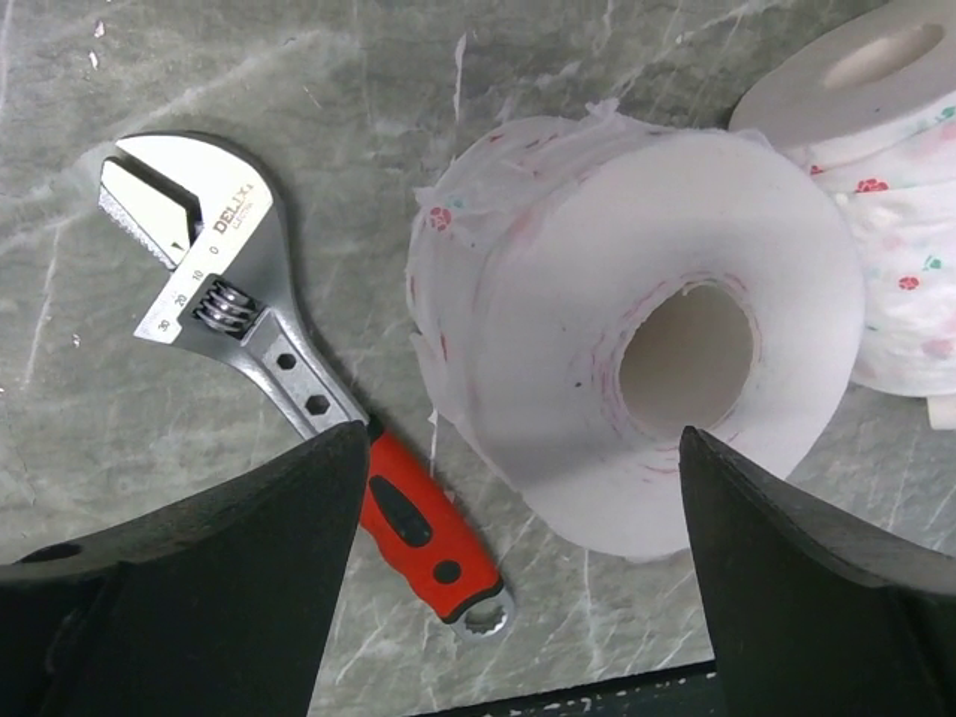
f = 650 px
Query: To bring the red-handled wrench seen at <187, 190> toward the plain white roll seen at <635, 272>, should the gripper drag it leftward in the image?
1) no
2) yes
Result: 1) no
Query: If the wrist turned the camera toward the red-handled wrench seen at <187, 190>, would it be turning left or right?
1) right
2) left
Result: 2) left
